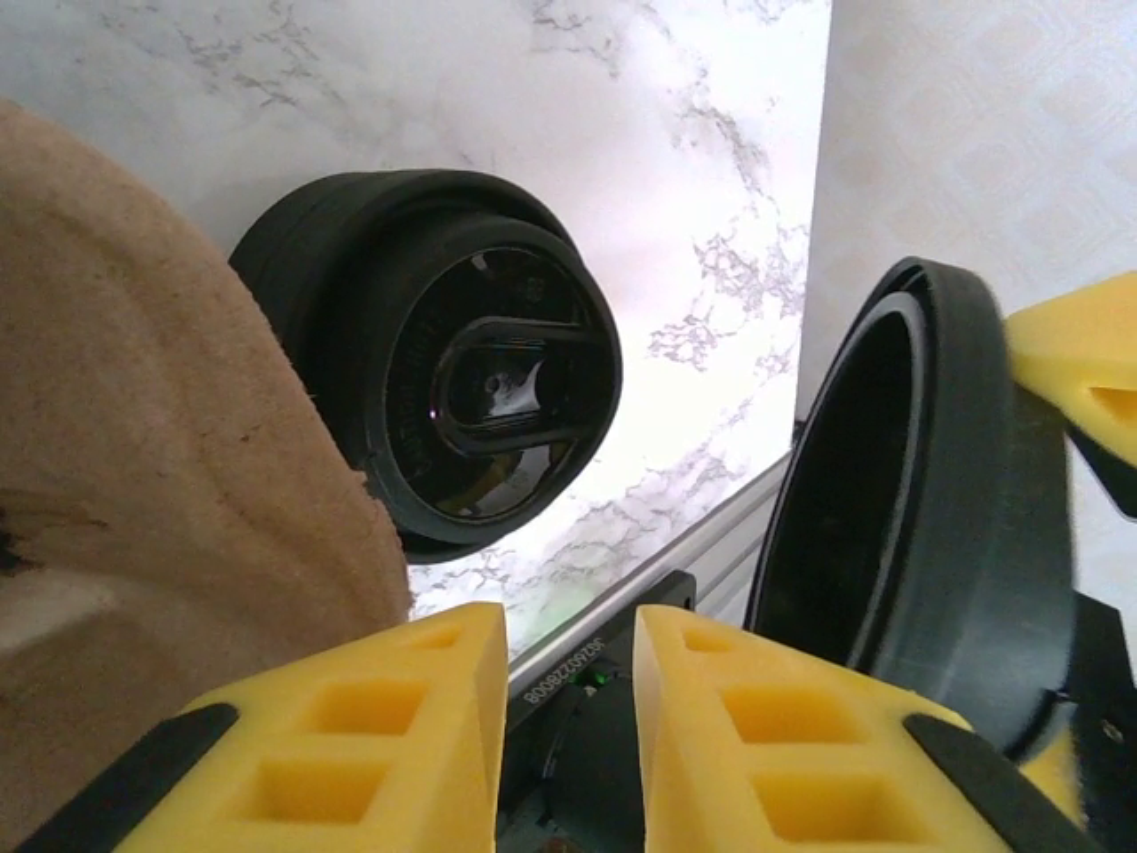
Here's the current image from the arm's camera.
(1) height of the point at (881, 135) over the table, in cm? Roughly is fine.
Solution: 2
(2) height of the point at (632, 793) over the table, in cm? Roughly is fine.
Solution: 5
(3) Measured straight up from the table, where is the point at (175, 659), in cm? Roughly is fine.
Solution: 5
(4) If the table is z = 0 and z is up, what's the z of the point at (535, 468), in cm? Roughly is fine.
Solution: 5
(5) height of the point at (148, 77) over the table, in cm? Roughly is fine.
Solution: 0
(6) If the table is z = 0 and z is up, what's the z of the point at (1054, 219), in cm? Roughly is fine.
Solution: 12
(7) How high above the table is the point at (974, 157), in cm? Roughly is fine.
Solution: 7
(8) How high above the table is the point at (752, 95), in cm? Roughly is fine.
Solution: 0
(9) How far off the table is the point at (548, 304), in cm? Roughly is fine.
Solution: 5
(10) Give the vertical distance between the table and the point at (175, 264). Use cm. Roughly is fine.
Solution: 8
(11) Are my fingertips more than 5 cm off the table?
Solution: Yes.
